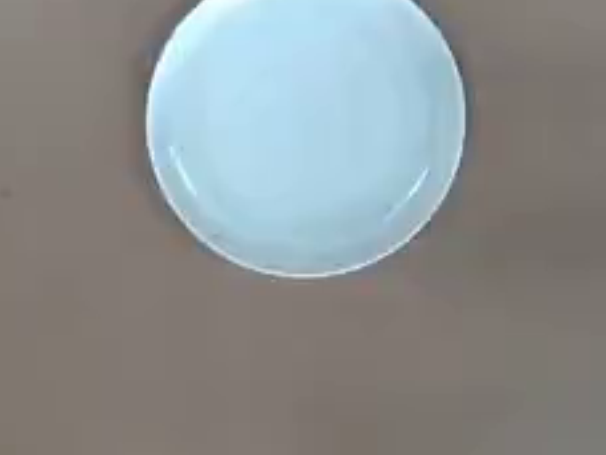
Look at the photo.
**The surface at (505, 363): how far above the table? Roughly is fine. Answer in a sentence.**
Its height is 0 cm.

